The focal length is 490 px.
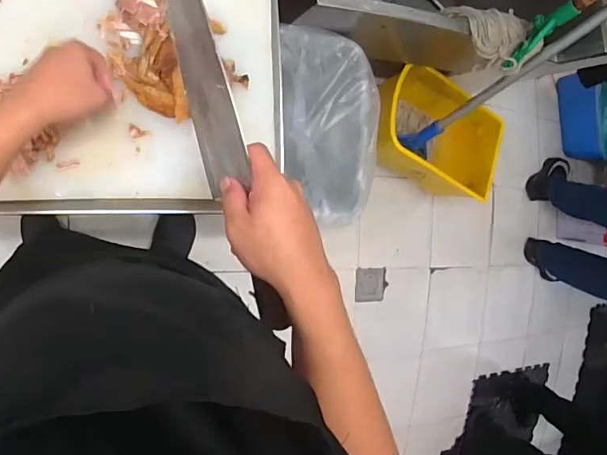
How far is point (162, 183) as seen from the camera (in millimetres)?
510

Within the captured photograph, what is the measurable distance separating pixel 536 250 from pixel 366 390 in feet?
6.08

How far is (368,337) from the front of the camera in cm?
169.8

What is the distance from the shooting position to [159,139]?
51.2 cm

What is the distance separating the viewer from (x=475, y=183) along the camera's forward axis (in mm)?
1435

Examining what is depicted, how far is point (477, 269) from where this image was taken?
6.081ft

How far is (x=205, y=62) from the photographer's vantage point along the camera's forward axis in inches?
16.04

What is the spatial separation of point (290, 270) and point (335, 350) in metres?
0.08

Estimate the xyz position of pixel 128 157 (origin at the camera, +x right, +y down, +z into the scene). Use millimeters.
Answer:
(-186, -78, 502)

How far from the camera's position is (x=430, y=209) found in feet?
5.68

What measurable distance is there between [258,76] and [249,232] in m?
0.24

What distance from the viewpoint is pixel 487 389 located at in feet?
6.48

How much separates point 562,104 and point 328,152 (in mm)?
1709

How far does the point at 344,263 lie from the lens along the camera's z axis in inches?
63.51

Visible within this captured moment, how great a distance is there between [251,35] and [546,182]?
1739 millimetres

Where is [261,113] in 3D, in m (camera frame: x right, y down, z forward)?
(-0.045, -0.130, 0.553)

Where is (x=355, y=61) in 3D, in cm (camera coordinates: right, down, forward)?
(13.0, -35.7, 102.9)
